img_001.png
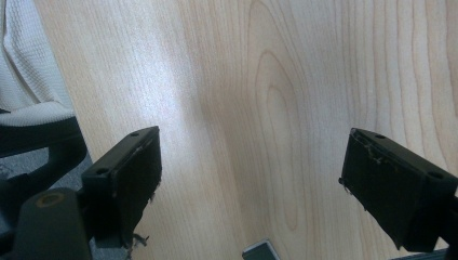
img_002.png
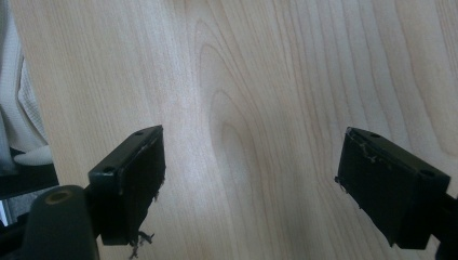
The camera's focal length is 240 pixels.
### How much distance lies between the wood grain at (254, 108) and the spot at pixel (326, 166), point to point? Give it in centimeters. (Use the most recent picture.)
Around 5.6cm.

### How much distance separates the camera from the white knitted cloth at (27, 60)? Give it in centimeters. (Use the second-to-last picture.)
19.1cm.

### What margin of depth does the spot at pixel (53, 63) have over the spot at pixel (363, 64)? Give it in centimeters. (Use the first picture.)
Looks like 4.4cm.

